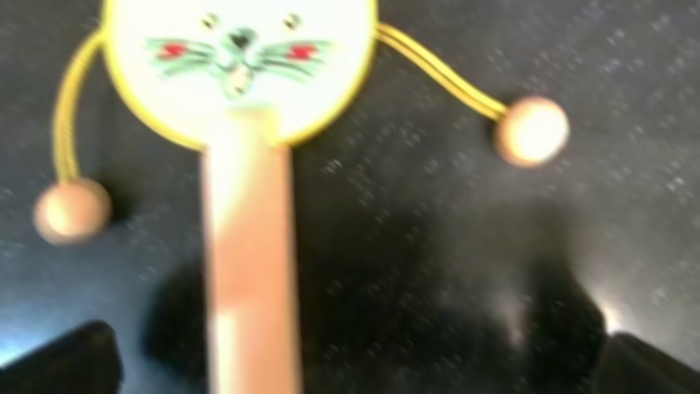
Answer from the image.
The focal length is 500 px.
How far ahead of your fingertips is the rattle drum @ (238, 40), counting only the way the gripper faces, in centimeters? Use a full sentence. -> Measured along the approach axis, the fingertips are short of the rattle drum @ (238, 40) by 0.7 cm.
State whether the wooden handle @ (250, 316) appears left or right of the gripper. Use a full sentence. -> The lateral correction needed for the wooden handle @ (250, 316) is to the left.
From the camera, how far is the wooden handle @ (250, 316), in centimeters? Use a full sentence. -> The camera is separated from the wooden handle @ (250, 316) by 7.8 cm.
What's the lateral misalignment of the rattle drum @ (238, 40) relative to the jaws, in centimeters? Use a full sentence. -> The left/right displacement of the rattle drum @ (238, 40) relative to the tool tip is 1.9 cm left.
